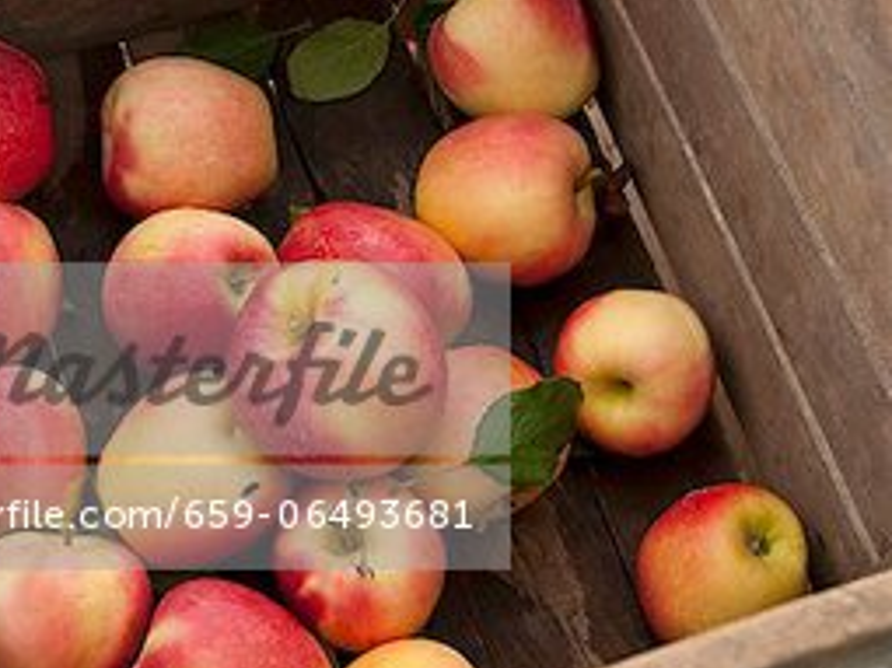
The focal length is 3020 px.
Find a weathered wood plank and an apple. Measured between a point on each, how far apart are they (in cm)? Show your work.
Weathered wood plank: at (718, 281), depth: about 125.0 cm
Apple: at (337, 368), depth: about 115.8 cm
Difference in the image plane: about 16.0 cm
Depth difference = 125.0 - 115.8 = 9.2 cm
Distance = sqrt(difference in the image plane^2 + depth difference^2) = sqrt(16.0^2 + 9.2^2) = 18.5 cm
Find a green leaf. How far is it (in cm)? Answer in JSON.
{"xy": [529, 431], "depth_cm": 118.4}
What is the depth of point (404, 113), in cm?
133.5
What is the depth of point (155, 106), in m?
1.251
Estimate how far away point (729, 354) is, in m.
1.250
